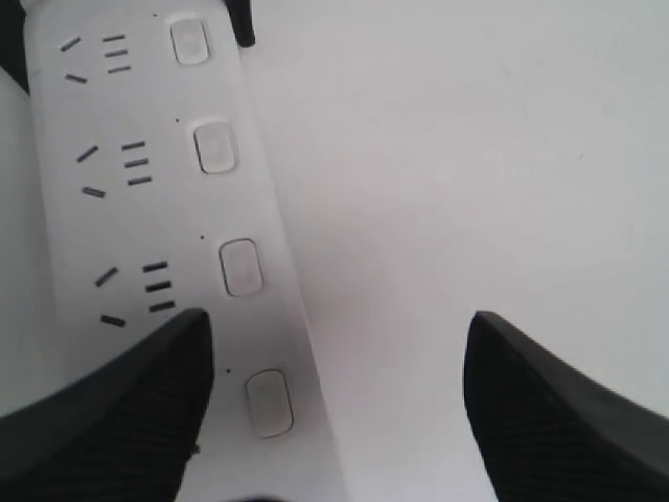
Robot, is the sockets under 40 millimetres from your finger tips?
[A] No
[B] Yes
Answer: A
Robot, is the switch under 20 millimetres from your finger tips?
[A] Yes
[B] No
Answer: B
